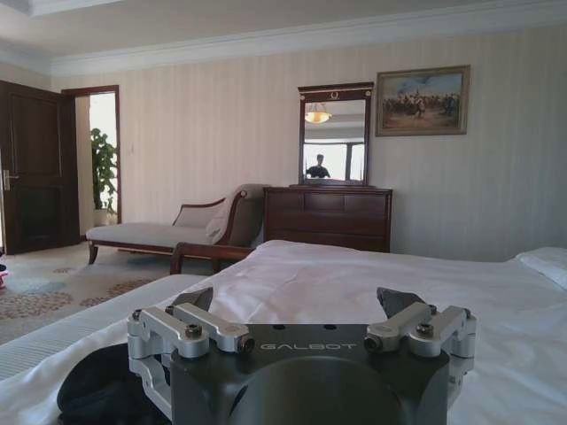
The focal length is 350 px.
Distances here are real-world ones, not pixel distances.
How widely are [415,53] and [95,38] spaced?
3.348 metres

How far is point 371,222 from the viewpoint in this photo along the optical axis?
116.80 inches

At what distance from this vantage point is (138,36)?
3713 millimetres

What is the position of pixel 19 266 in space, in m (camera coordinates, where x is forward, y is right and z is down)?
(3.482, -2.640, 0.518)

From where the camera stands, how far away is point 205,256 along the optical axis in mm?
1810

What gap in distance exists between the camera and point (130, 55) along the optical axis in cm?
410.5

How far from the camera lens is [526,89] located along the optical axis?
9.590 ft

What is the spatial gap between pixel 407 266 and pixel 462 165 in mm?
2336

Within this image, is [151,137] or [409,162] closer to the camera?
[409,162]

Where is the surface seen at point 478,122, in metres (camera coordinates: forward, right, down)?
(3.058, 1.772, -0.823)

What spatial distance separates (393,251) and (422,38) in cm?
198.9

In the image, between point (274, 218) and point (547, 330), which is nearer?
point (547, 330)

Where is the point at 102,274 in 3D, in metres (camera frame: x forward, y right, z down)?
(3.253, -1.671, 0.566)

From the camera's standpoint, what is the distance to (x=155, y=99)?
4058mm

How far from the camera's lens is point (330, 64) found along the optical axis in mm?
3414

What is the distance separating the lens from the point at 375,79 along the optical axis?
3.293 m

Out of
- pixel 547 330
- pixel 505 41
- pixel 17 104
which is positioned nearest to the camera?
pixel 547 330

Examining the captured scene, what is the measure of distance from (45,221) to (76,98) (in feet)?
5.417

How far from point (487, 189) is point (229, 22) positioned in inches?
113.37

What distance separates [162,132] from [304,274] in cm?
349.9

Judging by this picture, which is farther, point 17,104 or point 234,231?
point 17,104

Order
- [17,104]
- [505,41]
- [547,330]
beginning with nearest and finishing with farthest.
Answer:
[547,330] → [505,41] → [17,104]

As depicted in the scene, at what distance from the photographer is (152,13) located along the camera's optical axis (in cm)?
319.4
